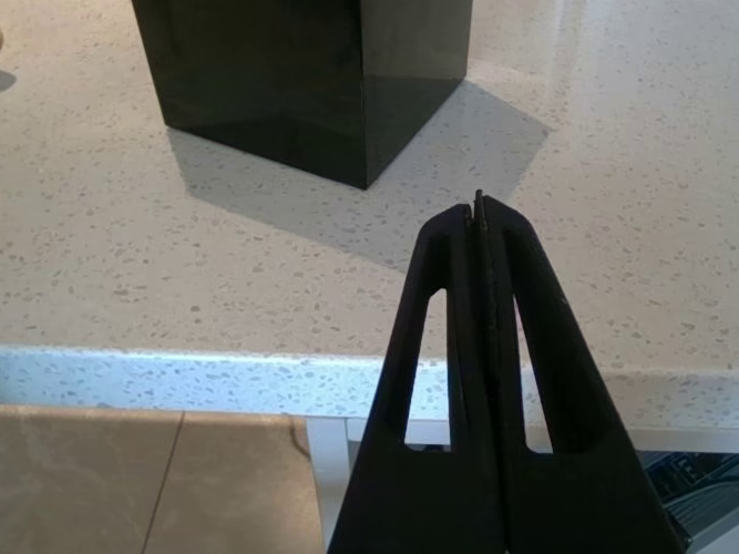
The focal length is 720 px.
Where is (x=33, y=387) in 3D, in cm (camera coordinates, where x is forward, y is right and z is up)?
(29.6, -13.3, -4.4)

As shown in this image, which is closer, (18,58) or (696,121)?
(696,121)

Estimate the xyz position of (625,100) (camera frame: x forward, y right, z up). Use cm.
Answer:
(39.6, 14.8, 10.2)

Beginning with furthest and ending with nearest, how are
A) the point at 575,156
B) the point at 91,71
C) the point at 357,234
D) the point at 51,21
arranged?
1. the point at 51,21
2. the point at 91,71
3. the point at 575,156
4. the point at 357,234

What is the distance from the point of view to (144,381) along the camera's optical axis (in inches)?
11.37

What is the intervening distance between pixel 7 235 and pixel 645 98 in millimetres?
340

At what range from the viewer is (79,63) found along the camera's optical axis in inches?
17.27

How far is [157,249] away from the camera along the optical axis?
318 mm

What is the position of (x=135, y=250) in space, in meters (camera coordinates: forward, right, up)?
(0.319, -0.101, 0.012)

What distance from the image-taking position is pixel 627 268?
301 mm

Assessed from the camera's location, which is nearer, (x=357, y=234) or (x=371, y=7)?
(x=371, y=7)

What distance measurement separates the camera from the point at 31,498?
1114mm

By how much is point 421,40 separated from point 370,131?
56 millimetres

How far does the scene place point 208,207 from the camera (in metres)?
0.34

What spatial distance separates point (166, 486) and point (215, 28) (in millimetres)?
938

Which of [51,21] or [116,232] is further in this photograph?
[51,21]

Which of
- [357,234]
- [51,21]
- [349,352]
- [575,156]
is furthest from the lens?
[51,21]

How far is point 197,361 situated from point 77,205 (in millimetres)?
116

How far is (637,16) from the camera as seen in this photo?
47.3 cm

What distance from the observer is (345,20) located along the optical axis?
27.7cm

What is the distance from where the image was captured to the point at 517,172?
0.35 meters

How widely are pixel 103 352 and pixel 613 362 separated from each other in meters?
0.20

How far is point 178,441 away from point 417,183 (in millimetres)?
936
